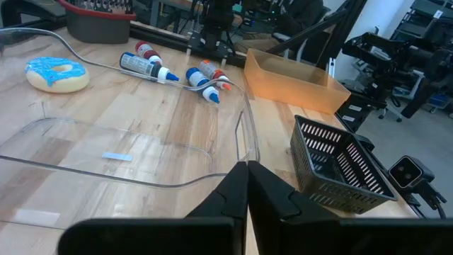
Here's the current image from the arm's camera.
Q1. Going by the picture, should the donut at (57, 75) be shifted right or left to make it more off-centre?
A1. Left

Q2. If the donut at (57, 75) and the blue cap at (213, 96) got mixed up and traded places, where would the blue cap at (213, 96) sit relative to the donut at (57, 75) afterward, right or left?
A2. Left

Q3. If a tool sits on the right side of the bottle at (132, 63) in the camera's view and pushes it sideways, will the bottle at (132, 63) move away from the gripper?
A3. Yes

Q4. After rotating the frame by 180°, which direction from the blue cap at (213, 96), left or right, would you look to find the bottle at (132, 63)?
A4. Right

